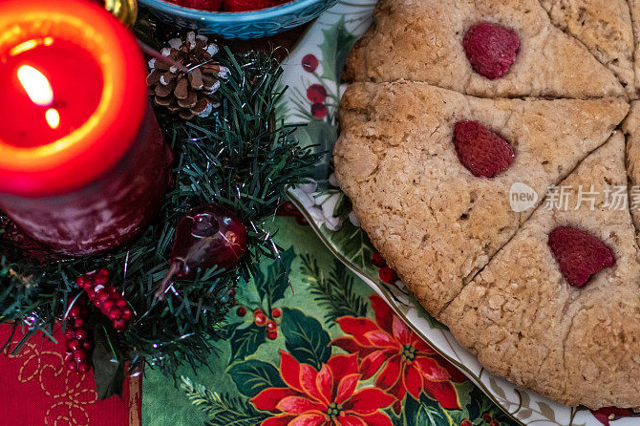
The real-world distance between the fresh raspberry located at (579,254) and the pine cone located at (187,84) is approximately 6 inches.
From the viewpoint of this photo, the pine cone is 12 inches away.
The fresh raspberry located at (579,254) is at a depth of 13 inches.
